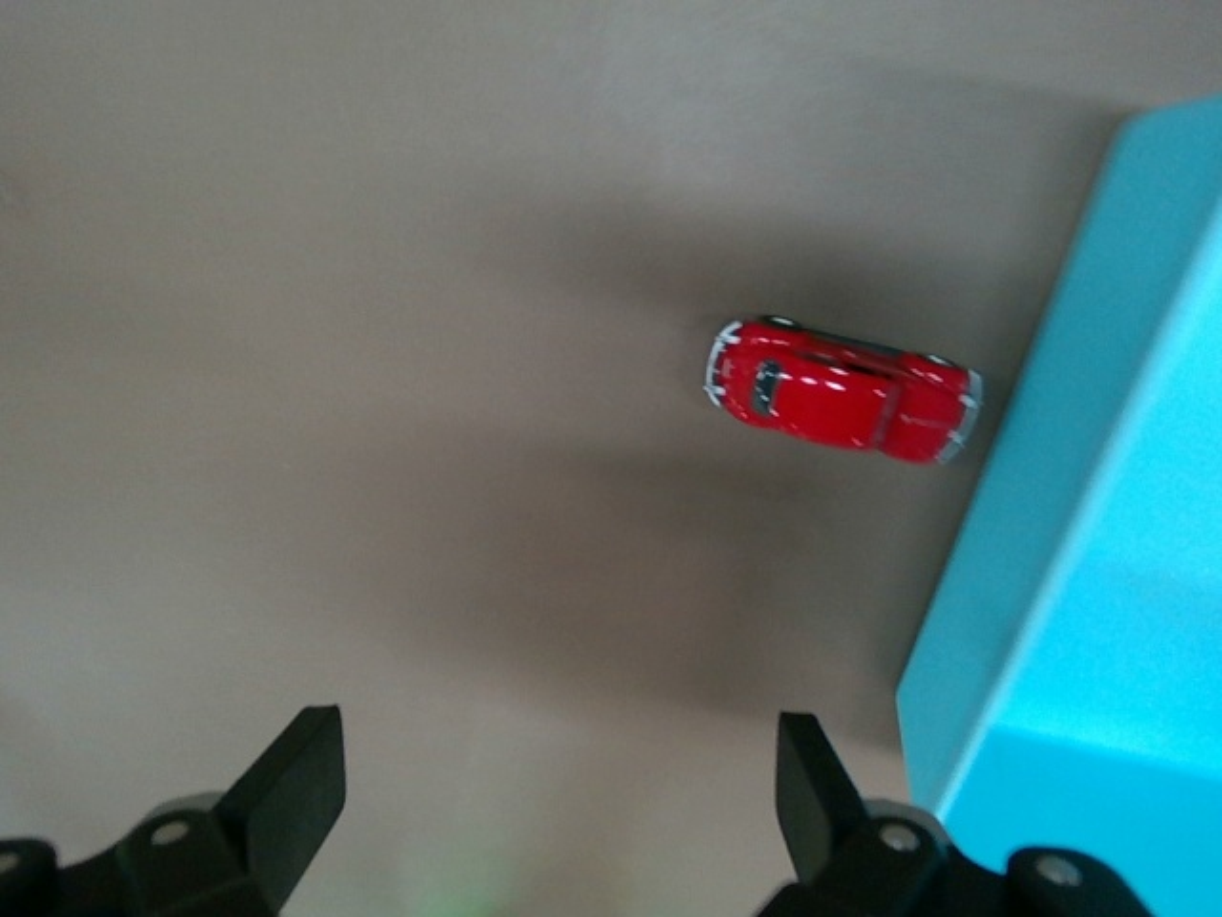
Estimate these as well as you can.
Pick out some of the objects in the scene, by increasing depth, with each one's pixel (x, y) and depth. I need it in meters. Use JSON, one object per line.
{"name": "red toy car", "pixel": [772, 373], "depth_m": 0.301}
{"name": "blue box", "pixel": [1062, 681], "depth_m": 0.383}

